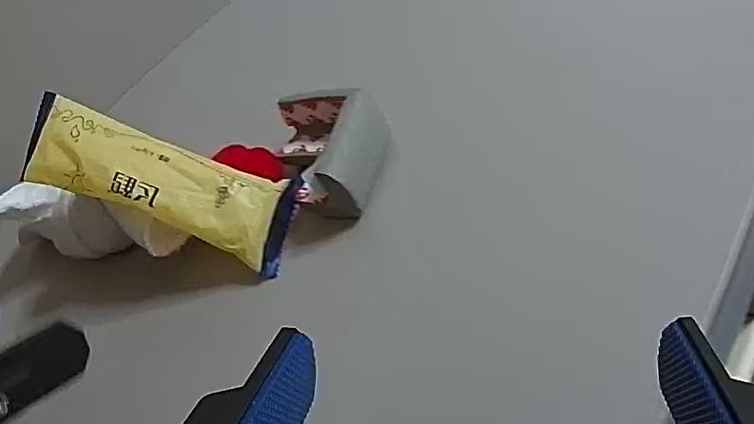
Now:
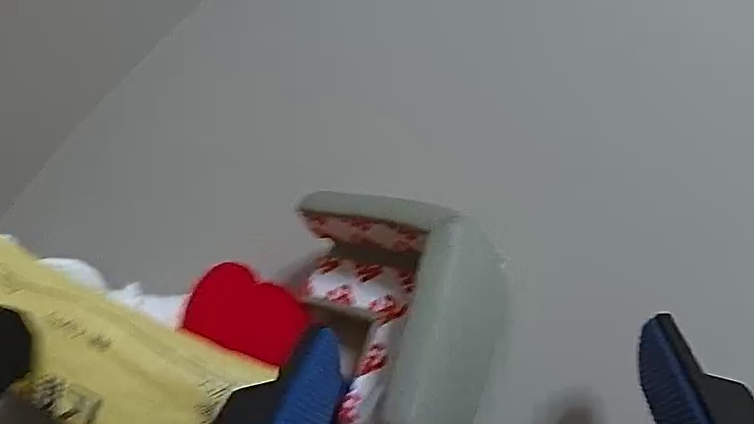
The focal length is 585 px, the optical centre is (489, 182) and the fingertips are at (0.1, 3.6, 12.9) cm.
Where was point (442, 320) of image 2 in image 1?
[348, 135]
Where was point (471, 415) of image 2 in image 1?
[368, 194]
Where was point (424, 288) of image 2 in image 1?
[339, 122]
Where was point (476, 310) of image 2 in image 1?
[370, 134]
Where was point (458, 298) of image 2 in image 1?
[359, 125]
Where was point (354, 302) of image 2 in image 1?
[307, 150]
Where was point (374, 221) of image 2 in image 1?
[318, 99]
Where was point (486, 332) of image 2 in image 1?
[376, 148]
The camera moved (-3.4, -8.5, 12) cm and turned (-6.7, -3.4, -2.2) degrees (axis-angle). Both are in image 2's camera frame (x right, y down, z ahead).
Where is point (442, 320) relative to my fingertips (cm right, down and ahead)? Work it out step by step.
In image 1: (348, 135)
Lens distortion: small
Without the rotation = (348, 135) rotated by (6.7, 3.4, 2.2) degrees = (385, 61)
Parallax in y = 61 - 320 = -259 px
Pixels from centre = 61 - 182 = -121 px
Depth = (focal length × move down - pixels from centre × move ahead) / parallax = (585 × (-8.5) - (-121) × 12) / (-259) = (-4972.5 - (-1452)) / (-259) = -3520.5 / (-259) = 13.6 cm
Right of the camera = (x - centre x) × depth / focal length = (442 - 489) × 13.6 / 585 = -1.1 cm
Down from the camera = (y - centre y) × depth / focal length = (320 - 182) × 13.6 / 585 = 3.2 cm
Offset = (right, down, depth) - fingertips = (-1.1, 3.2, 13.6) - (0.1, 3.6, 12.9) = (-1.2, -0.4, 0.7) cm
Is that point where the fingertips would close? maybe
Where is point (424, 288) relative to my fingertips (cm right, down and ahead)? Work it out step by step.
In image 1: (339, 122)
Lens distortion: small
Without the rotation = (339, 122) rotated by (6.7, 3.4, 2.2) degrees = (377, 48)
Parallax in y = 48 - 288 = -240 px
Pixels from centre = 48 - 182 = -134 px
Depth = (focal length × move down - pixels from centre × move ahead) / parallax = (585 × (-8.5) - (-134) × 12) / (-240) = (-4972.5 - (-1608)) / (-240) = -3364.5 / (-240) = 14.0 cm
Right of the camera = (x - centre x) × depth / focal length = (424 - 489) × 14.0 / 585 = -1.6 cm
Down from the camera = (y - centre y) × depth / focal length = (288 - 182) × 14.0 / 585 = 2.5 cm
Offset = (right, down, depth) - fingertips = (-1.6, 2.5, 14.0) - (0.1, 3.6, 12.9) = (-1.7, -1.1, 1.1) cm
Is that point where the fingertips would close? maybe
